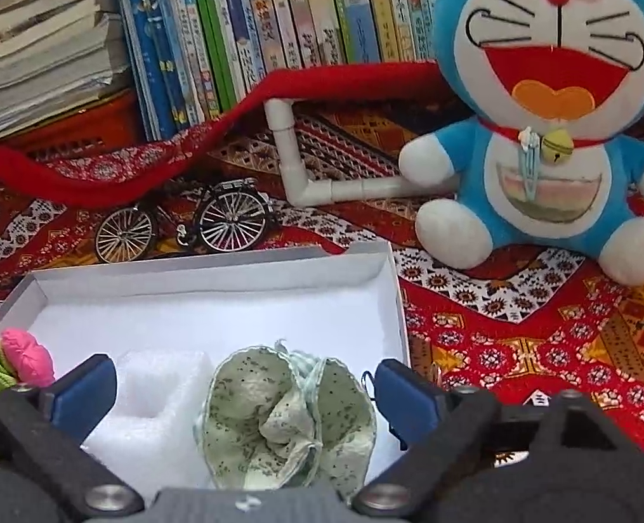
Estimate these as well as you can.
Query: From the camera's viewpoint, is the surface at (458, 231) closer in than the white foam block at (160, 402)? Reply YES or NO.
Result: NO
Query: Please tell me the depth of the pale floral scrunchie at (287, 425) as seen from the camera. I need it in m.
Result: Close to 0.188 meters.
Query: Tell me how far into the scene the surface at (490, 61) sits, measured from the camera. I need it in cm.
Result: 26.6 centimeters.
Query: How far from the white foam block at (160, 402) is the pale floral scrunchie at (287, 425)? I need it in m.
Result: roughly 0.059 meters
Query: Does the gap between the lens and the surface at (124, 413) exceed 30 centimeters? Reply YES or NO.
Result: NO
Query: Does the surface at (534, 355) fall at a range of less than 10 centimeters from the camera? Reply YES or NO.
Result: NO
